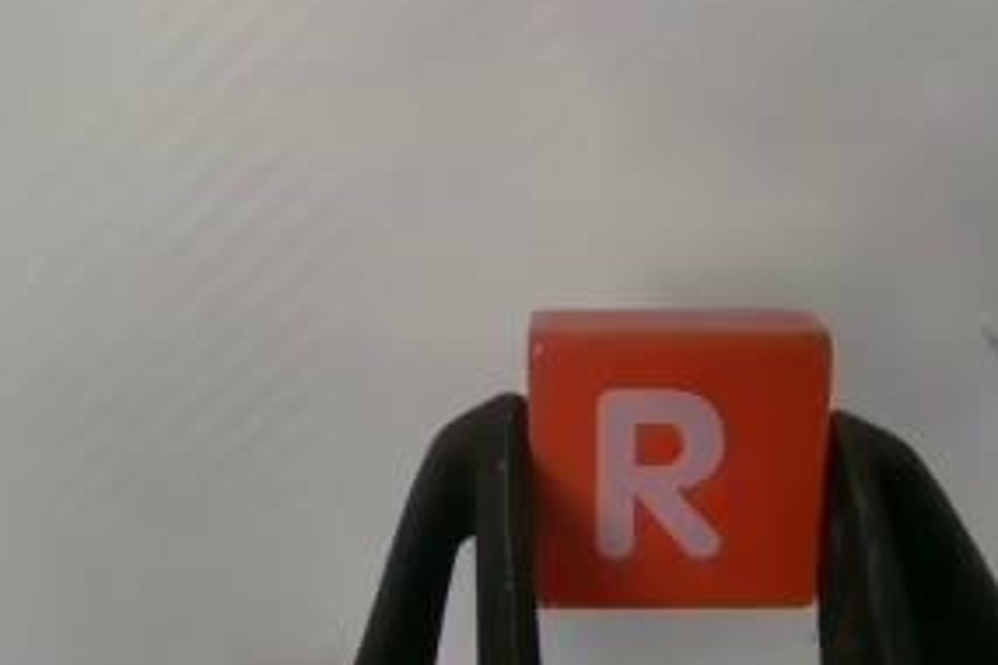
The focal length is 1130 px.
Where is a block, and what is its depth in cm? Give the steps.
Pixel: (677, 393)
Endpoints: (681, 313), (681, 607)
Size in pixels = 607 − 313 = 294 px
Real size ≈ 3.2 cm
Depth = focal length × real size ÷ size in pixels = 1130 × 3.2 ÷ 294 = 12.3 cm
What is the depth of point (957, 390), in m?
0.182
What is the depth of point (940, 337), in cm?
17.9
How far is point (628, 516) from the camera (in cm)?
12.1
